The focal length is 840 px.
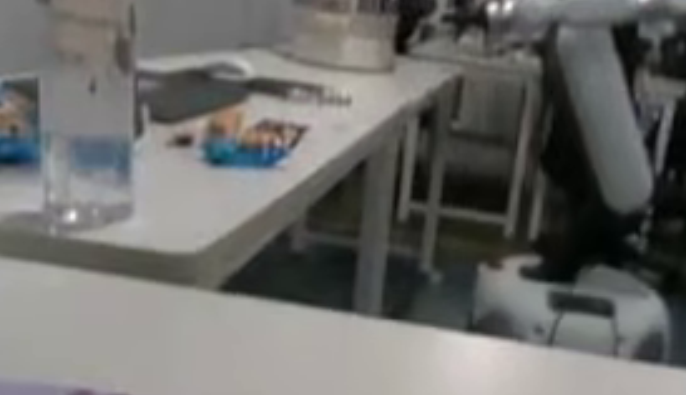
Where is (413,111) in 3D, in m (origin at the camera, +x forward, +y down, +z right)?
(1.807, -0.178, 0.154)

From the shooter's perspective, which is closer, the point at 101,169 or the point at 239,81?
the point at 101,169

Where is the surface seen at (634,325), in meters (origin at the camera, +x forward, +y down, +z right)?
(2.097, 0.333, 0.768)

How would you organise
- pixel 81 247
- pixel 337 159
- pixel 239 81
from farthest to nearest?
1. pixel 239 81
2. pixel 337 159
3. pixel 81 247

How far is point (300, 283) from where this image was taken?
2.868 meters

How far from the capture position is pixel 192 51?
3.810 meters

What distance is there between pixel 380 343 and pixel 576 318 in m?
1.680

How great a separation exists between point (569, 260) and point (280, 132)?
139.1 cm

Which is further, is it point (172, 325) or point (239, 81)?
point (239, 81)

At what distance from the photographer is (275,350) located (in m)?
0.498

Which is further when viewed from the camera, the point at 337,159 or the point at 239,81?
the point at 239,81

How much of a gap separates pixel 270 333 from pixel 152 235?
0.210 m

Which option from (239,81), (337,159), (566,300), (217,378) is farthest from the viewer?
(566,300)

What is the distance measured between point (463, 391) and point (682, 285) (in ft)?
10.177

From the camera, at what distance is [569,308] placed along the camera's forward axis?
2.134 meters

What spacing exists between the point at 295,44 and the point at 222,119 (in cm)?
122.9

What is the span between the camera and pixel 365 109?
1561 millimetres

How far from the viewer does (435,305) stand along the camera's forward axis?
2794mm

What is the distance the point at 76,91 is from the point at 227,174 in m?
0.259

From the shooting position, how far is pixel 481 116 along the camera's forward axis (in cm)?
537.2

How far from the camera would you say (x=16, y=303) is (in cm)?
54.4

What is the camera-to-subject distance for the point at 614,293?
7.338ft

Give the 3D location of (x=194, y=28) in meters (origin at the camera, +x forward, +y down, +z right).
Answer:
(3.812, -0.697, -0.604)
